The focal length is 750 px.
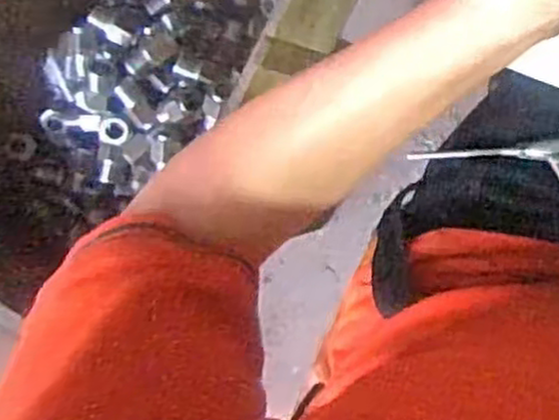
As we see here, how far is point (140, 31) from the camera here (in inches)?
24.17

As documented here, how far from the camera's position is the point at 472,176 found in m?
0.55

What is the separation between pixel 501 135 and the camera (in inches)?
21.78

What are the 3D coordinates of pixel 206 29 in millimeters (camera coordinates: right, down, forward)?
(-57, -144, 610)

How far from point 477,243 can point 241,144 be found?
9.11 inches

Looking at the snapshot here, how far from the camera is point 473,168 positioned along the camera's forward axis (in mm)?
555

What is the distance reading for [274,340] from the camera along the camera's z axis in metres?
1.09

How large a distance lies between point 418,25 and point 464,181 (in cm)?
27.7

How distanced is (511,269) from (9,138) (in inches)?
17.86

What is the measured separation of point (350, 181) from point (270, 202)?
37 mm

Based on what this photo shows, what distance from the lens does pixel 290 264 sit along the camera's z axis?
107.7 centimetres

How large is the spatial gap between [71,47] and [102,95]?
5.9 centimetres

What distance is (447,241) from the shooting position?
514 millimetres

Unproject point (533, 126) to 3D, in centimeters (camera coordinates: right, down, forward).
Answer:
(19.2, -6.3, 54.6)

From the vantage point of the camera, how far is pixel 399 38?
0.982 feet

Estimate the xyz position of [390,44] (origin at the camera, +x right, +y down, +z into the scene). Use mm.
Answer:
(45, -68, 301)

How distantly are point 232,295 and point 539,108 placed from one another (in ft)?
1.05

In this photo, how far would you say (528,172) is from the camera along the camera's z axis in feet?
1.77
